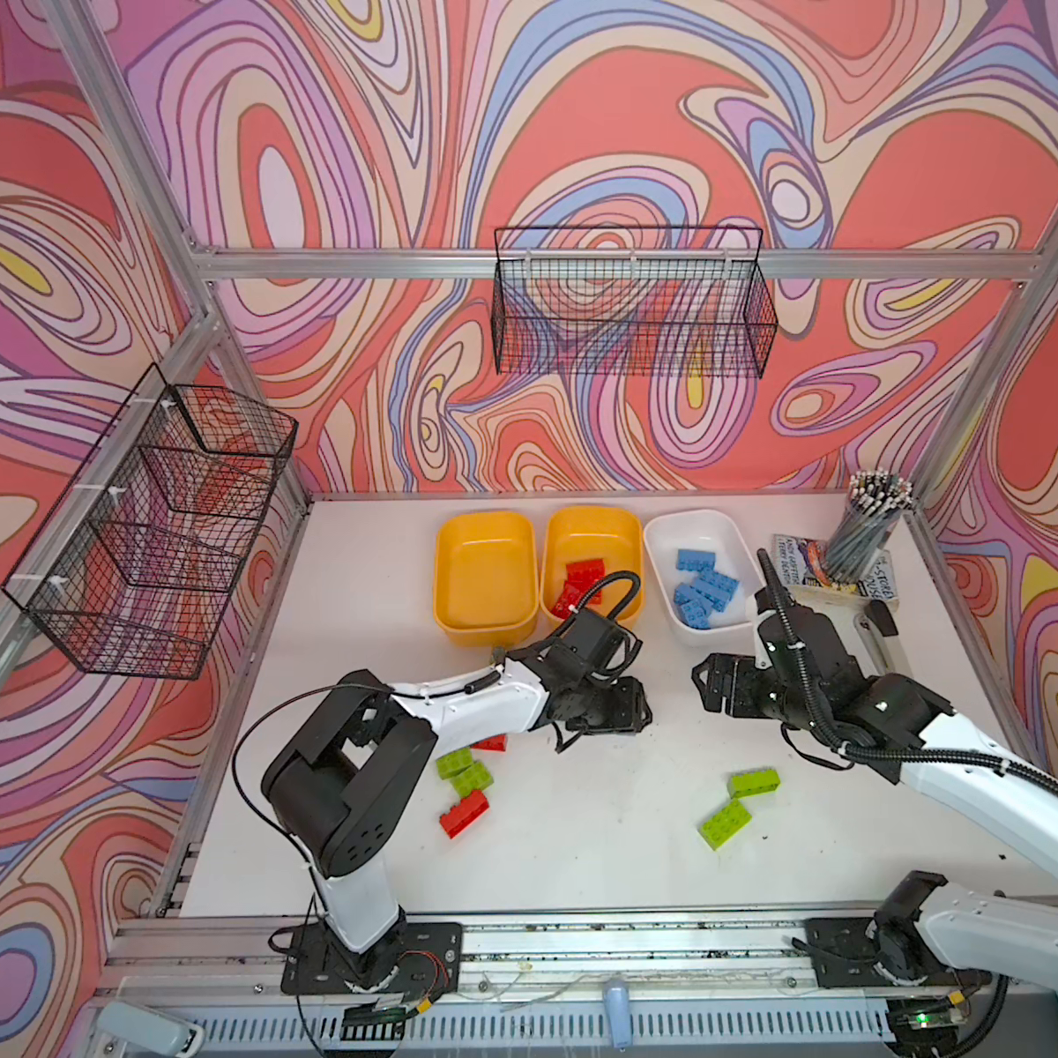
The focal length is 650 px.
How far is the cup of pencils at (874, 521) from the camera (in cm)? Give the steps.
Edges: (859, 573), (888, 469)
Physical size ≈ 17.3 cm
Size in pixels = sqrt((888 - 859)^2 + (573 - 469)^2) = 108 px
Depth = focal length * physical size / size in pixels = 650 * 17.3 / 108 = 104.1 cm
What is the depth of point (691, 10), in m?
0.76
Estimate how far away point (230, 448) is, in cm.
102.6
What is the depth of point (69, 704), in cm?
71.2
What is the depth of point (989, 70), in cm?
78.0
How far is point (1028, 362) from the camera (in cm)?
99.7
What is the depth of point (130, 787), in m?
0.80
